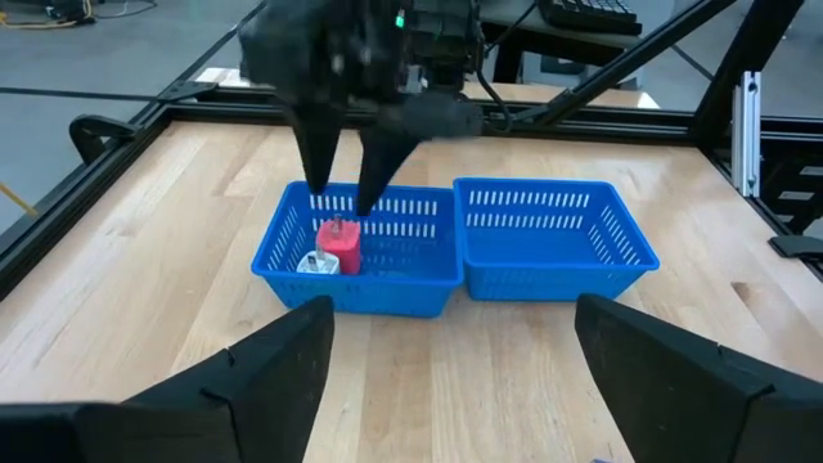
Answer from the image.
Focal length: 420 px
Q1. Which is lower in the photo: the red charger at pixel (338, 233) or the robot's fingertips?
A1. In the photo, the robot's fingertips appear lower than the red charger at pixel (338, 233).

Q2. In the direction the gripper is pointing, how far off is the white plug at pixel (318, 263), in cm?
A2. Approx. 20.0 cm.

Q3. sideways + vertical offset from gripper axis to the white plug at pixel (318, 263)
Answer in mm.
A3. The alignment correction needed for the white plug at pixel (318, 263) in the gripper frame is 86 mm to the left and 75 mm down.

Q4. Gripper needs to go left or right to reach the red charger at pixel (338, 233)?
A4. Left, as far as I can tell.

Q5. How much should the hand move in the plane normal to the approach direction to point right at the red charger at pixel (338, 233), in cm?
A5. Shift 7.4 cm to the left and 6.0 cm down.

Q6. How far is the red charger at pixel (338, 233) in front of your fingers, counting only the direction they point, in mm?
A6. The red charger at pixel (338, 233): 227 mm.

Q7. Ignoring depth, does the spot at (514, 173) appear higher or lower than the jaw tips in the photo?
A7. The spot at (514, 173) is higher in the photo.

